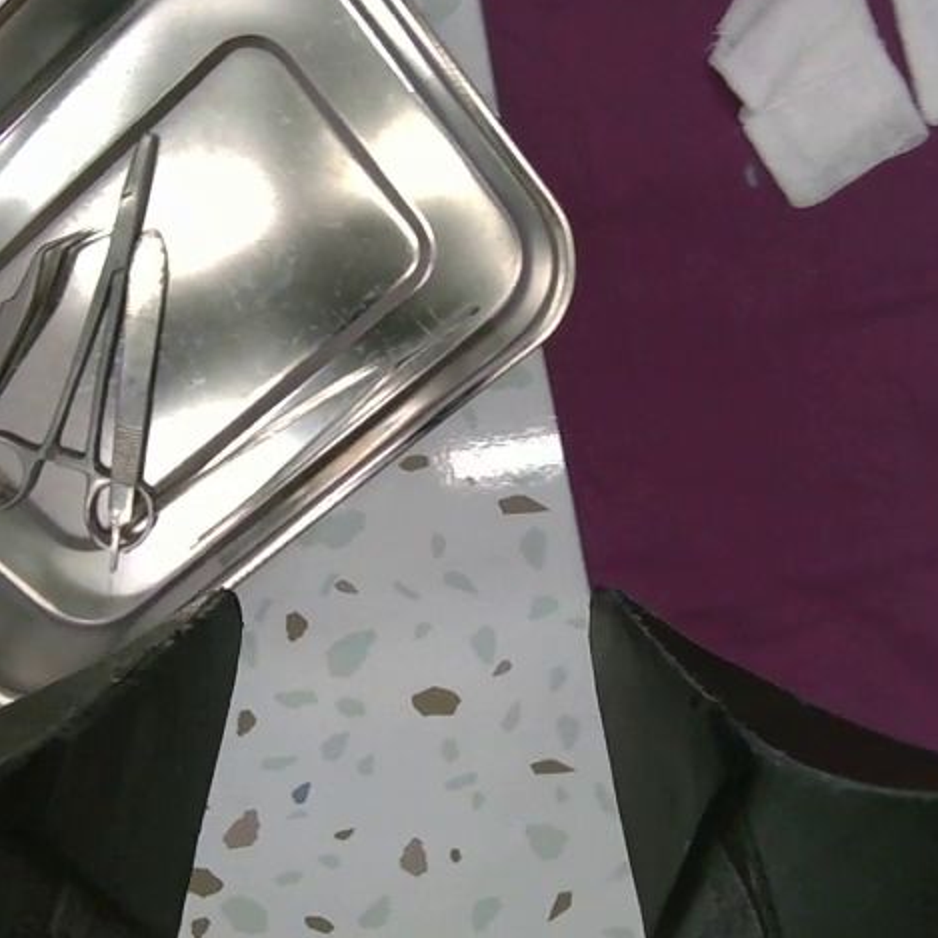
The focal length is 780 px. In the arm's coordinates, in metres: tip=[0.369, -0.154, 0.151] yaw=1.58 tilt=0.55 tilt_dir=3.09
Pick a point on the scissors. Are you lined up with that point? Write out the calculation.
Scissors: at (129, 301)
Spot straight below the gripper: (417, 427)
Gap right in the picture ~ -0.095 m
Gap up in the picture ~ 0.044 m
Picture right, in the arm's axes = (cos(yaw), sin(yaw)) = (cos(1.58), sin(1.58)) = (-0.009, 1.000)
Picture up, in the arm's axes = (-sin(yaw), cos(yaw)) = (-1.000, -0.009)
Move = gap right * picture right + gap up * picture up = -0.095 * (-0.009, 1.000) + 0.044 * (-1.000, -0.009) = (-0.043, -0.095) m
New position = tip + move = (0.369, -0.154) + (-0.043, -0.095) = (0.326, -0.249) m
Length of the move = sqrt((-0.043)**2 + (-0.095)**2) = 0.104 m
Lined up (within 0.02 m)? 0.104 >= 0.02, so no
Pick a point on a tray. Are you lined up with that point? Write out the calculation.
Tray: at (341, 193)
Spot straight below the gripper: (417, 427)
Gap right in the picture ~ -0.023 m
Gap up in the picture ~ 0.078 m
Picture right, in the arm's axes = (cos(yaw), sin(yaw)) = (cos(1.58), sin(1.58)) = (-0.009, 1.000)
Picture up, in the arm's axes = (-sin(yaw), cos(yaw)) = (-1.000, -0.009)
Move = gap right * picture right + gap up * picture up = -0.023 * (-0.009, 1.000) + 0.078 * (-1.000, -0.009) = (-0.078, -0.024) m
New position = tip + move = (0.369, -0.154) + (-0.078, -0.024) = (0.291, -0.178) m
Length of the move = sqrt((-0.078)**2 + (-0.024)**2) = 0.082 m
Lined up (within 0.02 m)? 0.082 >= 0.02, so no
